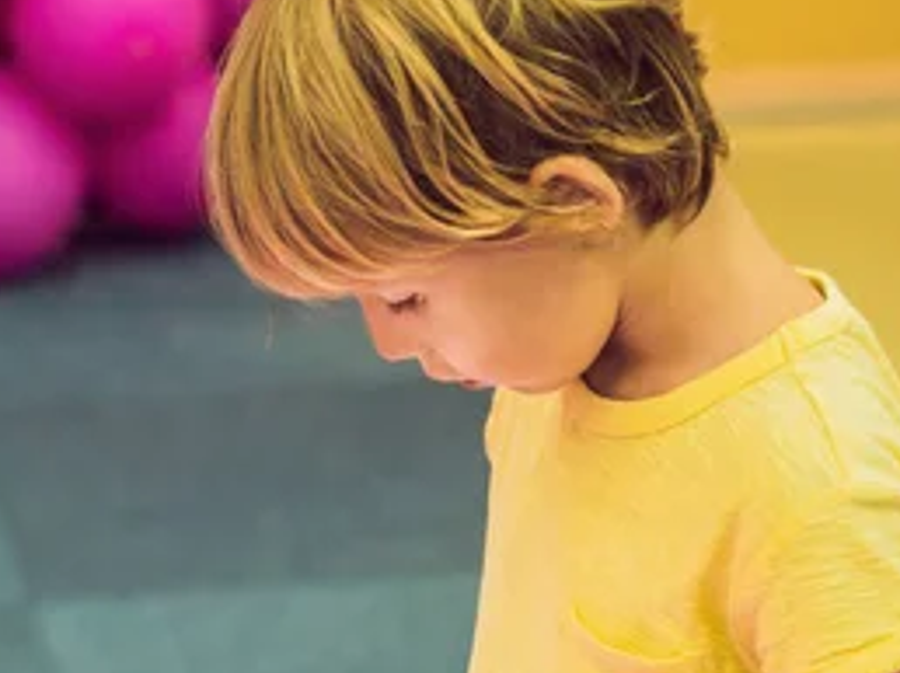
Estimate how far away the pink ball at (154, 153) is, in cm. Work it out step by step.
Edges: (188, 81), (188, 234)
Actual size ≈ 17.8 cm
Apparent size = 234 − 81 = 153 px
Focal length ≈ 3000 px
Depth = focal length × actual size ÷ apparent size = 3000 × 17.8 ÷ 153 = 349.0 cm
